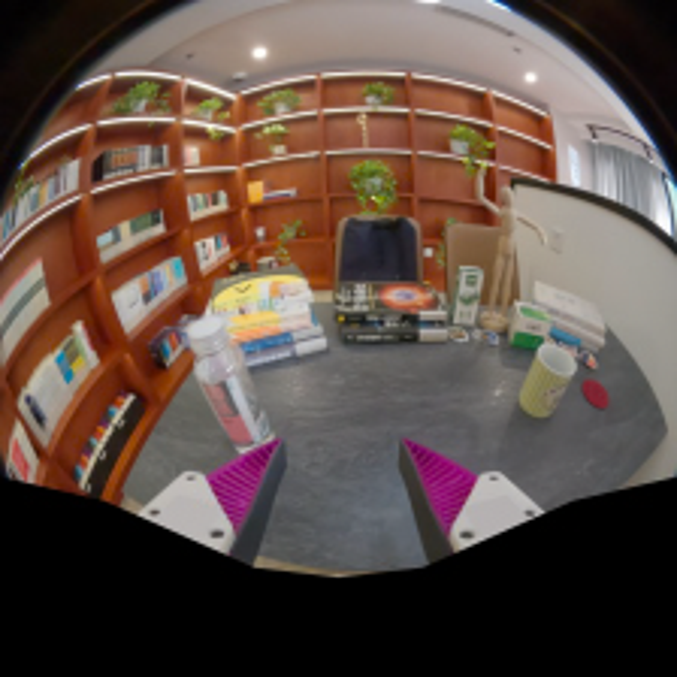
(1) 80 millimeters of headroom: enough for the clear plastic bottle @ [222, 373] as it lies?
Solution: nope
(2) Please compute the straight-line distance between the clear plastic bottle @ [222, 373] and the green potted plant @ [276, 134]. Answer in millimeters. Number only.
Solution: 2569
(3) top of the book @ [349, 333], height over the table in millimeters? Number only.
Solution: 28
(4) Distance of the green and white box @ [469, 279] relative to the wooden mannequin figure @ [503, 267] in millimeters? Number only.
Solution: 90
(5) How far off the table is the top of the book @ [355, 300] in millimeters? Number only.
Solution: 53
